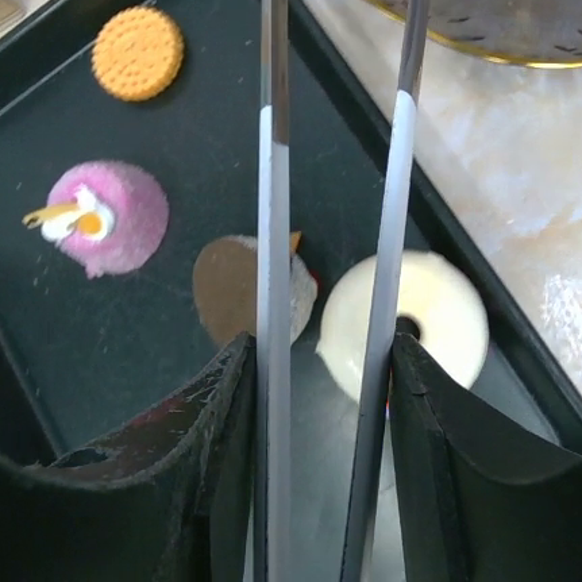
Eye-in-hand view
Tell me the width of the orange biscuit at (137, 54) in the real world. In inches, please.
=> 1.9 inches
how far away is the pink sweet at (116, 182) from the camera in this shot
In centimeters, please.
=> 27.2 centimeters
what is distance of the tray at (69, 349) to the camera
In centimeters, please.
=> 29.7 centimeters
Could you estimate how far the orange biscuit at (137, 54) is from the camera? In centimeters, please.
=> 29.4 centimeters
